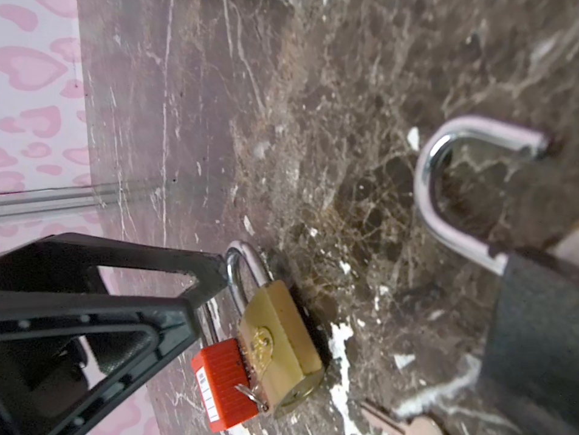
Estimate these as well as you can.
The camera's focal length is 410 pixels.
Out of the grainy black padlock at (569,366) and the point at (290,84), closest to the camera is the grainy black padlock at (569,366).
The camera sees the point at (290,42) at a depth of 145 mm.
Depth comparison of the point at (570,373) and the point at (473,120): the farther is the point at (473,120).
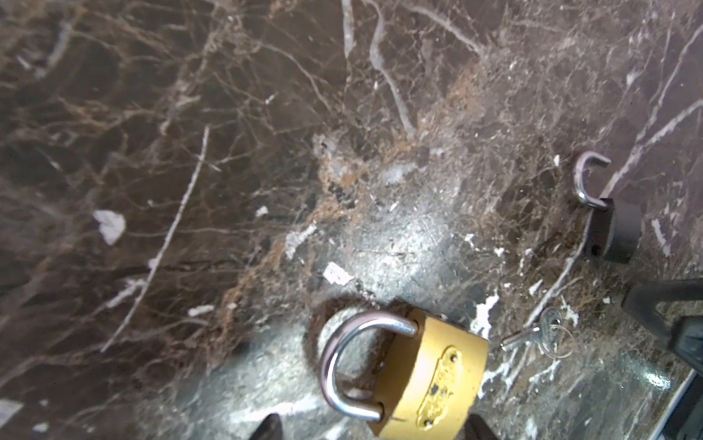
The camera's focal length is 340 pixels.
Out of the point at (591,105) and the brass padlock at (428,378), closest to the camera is the brass padlock at (428,378).
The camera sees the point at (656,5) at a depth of 176 mm.
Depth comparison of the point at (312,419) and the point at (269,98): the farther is the point at (312,419).
